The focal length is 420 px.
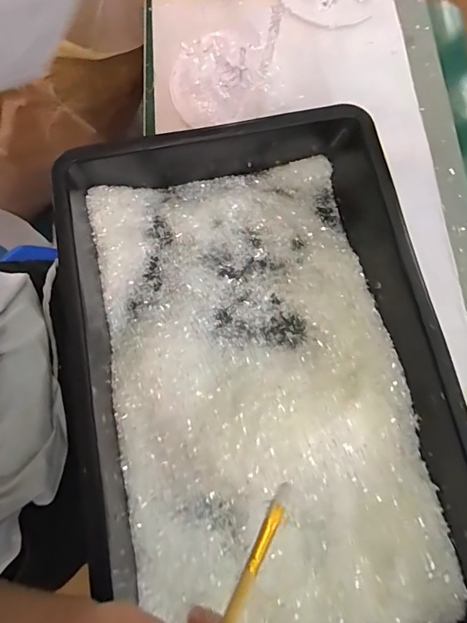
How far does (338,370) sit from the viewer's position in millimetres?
389

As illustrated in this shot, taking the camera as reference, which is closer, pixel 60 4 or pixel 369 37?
pixel 60 4

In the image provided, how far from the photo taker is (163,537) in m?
0.38

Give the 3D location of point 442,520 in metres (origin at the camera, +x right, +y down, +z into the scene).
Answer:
(0.156, 0.146, 0.385)

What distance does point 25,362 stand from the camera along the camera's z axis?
0.45 metres

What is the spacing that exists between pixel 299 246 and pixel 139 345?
17.8 cm

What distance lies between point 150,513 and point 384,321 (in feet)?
0.83

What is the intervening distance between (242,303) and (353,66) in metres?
0.30

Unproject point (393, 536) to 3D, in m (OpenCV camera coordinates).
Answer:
(0.117, 0.156, 0.381)

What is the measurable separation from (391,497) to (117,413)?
0.732ft

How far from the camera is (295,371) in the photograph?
39.3 cm

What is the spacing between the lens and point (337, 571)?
0.38 metres

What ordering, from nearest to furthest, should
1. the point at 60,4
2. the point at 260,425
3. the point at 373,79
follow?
the point at 60,4 < the point at 260,425 < the point at 373,79

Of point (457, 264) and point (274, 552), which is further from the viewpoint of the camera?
point (457, 264)

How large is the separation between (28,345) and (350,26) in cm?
51.4

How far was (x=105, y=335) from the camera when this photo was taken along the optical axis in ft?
1.27

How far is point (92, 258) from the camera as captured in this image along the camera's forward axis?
376mm

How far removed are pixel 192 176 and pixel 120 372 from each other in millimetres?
196

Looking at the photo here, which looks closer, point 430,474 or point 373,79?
point 430,474

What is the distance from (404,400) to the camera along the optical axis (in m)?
0.38

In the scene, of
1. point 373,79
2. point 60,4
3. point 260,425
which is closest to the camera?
point 60,4

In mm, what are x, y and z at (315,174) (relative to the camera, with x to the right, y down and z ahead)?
(82, -145, 411)

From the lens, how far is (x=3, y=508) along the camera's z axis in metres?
0.45
